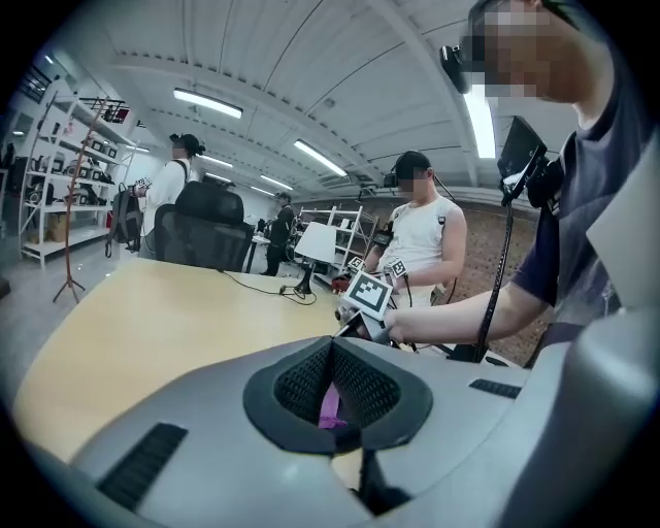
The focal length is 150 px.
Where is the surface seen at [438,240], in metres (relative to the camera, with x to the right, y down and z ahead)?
(0.490, -0.094, 0.614)

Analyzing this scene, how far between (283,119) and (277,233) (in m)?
1.895

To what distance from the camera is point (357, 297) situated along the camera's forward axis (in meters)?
0.228

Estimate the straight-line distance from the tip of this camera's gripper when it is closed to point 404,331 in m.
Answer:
0.174

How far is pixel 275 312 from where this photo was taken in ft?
1.705

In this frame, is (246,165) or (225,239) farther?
(246,165)

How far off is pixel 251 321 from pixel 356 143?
3.139 metres

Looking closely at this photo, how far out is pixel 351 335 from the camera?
212 mm

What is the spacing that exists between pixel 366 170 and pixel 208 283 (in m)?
3.355

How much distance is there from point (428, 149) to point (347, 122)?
4.333 feet

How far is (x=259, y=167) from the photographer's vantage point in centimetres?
449.6

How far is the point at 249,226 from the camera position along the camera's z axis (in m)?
0.835

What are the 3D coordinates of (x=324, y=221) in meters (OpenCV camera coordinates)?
(-0.153, -1.184, 4.449)

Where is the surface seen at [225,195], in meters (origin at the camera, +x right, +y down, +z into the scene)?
(-0.555, -0.354, 0.705)

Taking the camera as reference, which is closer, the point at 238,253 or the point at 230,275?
the point at 230,275

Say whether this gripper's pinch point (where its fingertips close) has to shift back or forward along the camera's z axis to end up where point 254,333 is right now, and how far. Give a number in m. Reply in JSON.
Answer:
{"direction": "forward", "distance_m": 0.263}

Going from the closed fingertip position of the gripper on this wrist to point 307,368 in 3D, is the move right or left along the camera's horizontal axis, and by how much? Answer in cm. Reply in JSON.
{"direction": "left", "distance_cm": 2.1}

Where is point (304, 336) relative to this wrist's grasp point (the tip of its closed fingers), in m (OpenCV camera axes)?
(-0.083, 0.173, 0.331)

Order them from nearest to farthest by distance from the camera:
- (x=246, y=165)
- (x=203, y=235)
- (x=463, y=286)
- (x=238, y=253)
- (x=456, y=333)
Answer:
(x=456, y=333)
(x=203, y=235)
(x=238, y=253)
(x=463, y=286)
(x=246, y=165)

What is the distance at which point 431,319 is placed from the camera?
226 millimetres

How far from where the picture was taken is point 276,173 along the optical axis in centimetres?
468.0

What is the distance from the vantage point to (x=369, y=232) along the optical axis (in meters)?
3.689

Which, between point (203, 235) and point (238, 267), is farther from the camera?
point (238, 267)

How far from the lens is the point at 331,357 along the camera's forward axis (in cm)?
10.0

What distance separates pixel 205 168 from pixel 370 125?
18.754 ft

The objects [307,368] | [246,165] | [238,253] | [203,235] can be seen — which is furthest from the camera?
[246,165]

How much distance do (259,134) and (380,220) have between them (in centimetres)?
341.8
